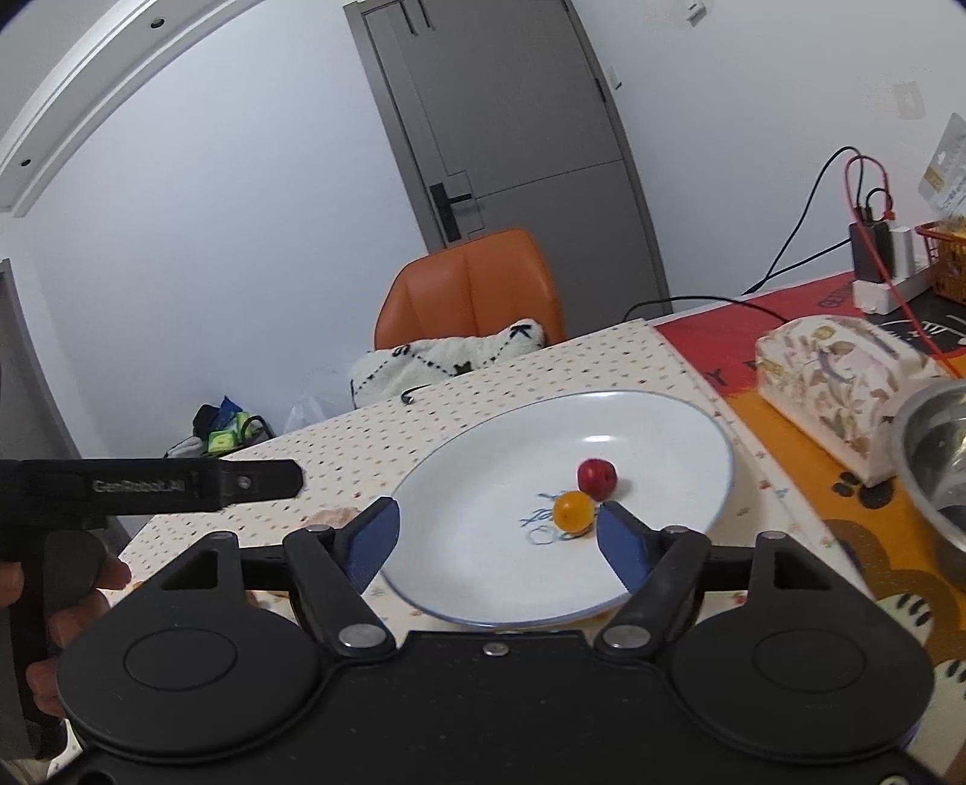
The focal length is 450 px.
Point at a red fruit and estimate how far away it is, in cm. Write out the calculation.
Pixel: (596, 477)
Edge pixels: (585, 493), (609, 461)
Size in pixels = √((609 - 585)² + (493 - 461)²) = 40 px
Real size ≈ 2.4 cm
Distance = focal length · real size / size in pixels = 450 · 2.4 / 40 = 27.0 cm
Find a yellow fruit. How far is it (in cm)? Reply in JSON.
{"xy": [572, 511], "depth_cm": 24.5}
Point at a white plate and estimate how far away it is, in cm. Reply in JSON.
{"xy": [483, 483], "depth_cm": 31.8}
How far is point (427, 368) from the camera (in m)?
0.957
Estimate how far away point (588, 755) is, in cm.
3.6
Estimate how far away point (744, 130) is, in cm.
79.0
